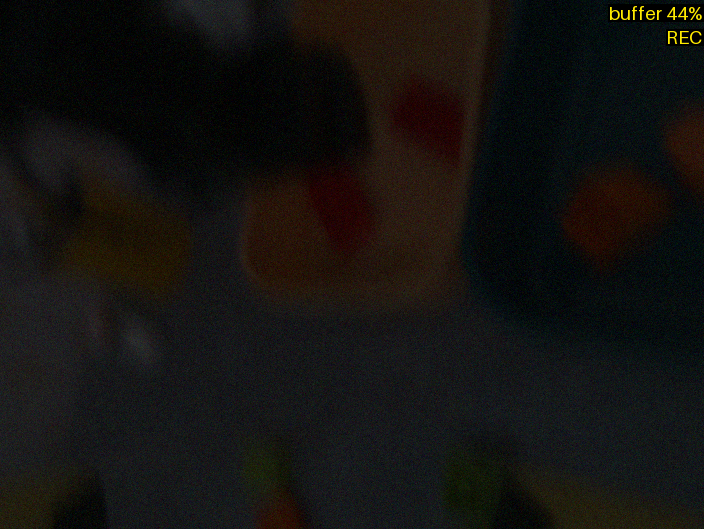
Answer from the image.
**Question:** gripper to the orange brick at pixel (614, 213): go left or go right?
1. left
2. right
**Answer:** 2

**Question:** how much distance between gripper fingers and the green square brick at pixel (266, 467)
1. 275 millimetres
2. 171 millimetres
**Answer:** 1

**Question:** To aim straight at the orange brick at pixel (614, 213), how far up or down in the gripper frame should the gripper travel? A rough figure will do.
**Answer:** 8 millimetres up

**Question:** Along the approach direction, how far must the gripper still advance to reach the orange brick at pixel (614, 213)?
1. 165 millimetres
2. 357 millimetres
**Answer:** 1

